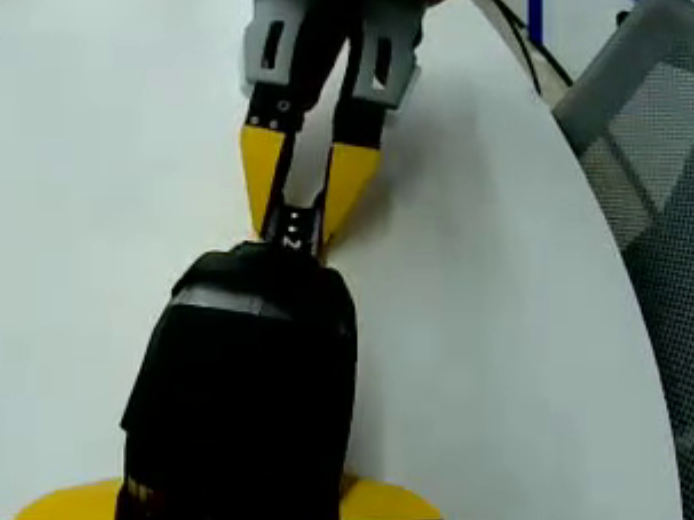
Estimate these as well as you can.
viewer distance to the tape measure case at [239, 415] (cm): 8.1
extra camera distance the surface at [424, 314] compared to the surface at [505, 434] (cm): 3.2
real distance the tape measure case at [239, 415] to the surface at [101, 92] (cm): 32.0
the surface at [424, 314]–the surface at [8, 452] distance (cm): 18.8
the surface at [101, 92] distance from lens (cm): 31.1
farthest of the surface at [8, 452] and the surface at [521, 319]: surface at [521, 319]
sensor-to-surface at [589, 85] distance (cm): 35.2
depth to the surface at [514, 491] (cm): 17.6
